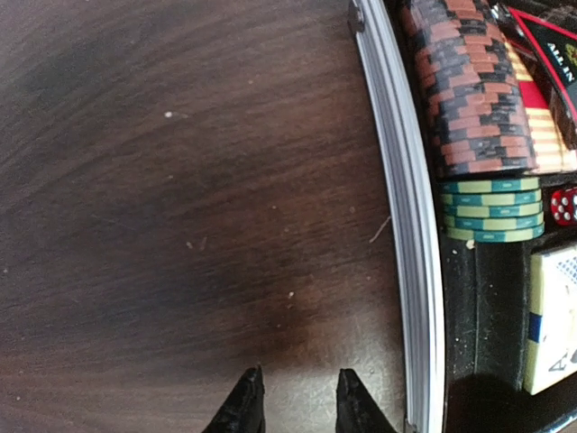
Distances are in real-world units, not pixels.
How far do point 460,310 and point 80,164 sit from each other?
0.596 feet

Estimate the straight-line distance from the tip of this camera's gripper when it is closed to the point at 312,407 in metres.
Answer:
0.036

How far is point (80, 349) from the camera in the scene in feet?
0.378

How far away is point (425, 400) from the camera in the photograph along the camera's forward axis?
0.287 ft

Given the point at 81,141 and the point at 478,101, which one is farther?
the point at 81,141

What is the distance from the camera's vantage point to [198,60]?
0.380 ft

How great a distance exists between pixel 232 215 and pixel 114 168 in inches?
2.32

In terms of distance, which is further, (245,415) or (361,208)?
(361,208)

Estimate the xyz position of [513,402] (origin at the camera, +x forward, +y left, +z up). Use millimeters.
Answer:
(99, -100, -81)

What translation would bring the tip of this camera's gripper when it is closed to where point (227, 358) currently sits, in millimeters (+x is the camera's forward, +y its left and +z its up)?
(23, 30, -2)

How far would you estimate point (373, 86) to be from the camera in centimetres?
10.8

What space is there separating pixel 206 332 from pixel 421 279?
0.085 metres

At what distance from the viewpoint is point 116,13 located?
4.52 inches

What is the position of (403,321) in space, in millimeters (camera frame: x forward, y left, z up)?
(114, -43, -39)

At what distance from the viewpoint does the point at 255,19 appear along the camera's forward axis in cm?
11.6

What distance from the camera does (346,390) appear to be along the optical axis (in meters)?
0.078

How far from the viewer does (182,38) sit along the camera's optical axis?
0.116 meters

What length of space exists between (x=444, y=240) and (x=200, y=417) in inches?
5.17

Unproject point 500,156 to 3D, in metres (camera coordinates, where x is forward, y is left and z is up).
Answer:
(0.074, -0.060, 0.020)

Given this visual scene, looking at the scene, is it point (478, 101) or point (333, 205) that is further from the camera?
point (333, 205)

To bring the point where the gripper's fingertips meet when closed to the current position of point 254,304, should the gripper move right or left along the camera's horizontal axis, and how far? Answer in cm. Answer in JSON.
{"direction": "left", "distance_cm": 1.7}

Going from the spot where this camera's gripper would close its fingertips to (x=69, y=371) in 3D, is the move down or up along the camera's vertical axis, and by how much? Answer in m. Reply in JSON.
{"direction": "down", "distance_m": 0.023}

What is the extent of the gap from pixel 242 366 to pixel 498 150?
0.123m

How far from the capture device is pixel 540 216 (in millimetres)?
75
